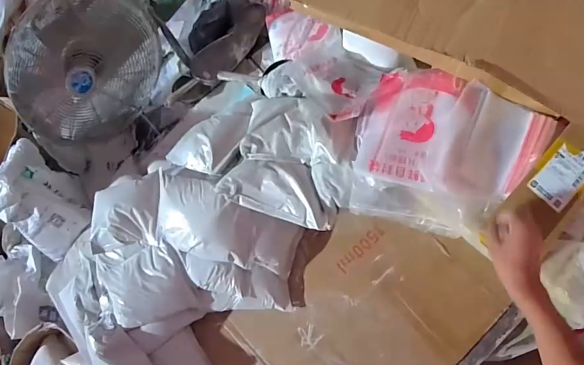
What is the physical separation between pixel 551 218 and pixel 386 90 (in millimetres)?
409

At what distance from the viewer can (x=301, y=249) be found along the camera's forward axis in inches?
34.17

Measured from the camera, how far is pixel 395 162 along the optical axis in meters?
0.700

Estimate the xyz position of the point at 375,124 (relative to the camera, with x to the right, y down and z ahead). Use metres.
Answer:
(0.158, -0.109, 0.747)

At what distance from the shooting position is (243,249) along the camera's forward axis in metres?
0.817

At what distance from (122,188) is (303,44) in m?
0.557

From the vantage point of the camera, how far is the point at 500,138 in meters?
0.665

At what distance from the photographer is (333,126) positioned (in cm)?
77.5

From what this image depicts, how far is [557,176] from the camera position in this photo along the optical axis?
561mm

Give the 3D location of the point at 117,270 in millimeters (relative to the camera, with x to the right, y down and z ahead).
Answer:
(-420, 205, 873)

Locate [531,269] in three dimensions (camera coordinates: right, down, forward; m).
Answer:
(0.307, 0.121, 0.451)

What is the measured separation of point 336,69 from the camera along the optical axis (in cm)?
87.6

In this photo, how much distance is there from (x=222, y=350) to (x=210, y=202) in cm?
34.9

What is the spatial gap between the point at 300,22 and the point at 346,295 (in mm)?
661

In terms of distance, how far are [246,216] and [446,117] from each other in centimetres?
43.4

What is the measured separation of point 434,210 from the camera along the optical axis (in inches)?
26.59

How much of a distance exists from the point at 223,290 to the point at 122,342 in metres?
0.288

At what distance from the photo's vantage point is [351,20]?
1.645 feet
